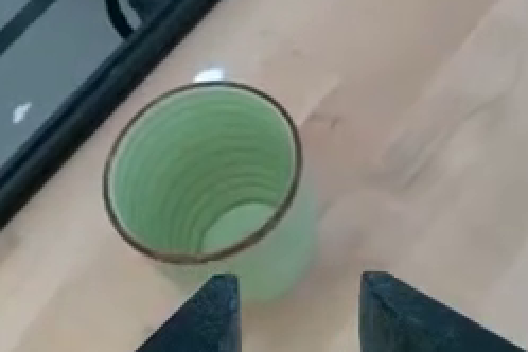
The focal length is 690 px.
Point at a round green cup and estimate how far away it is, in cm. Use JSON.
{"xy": [208, 198], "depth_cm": 36.2}
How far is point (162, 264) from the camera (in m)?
0.277
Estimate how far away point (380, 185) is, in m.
0.381
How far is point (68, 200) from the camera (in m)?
0.429
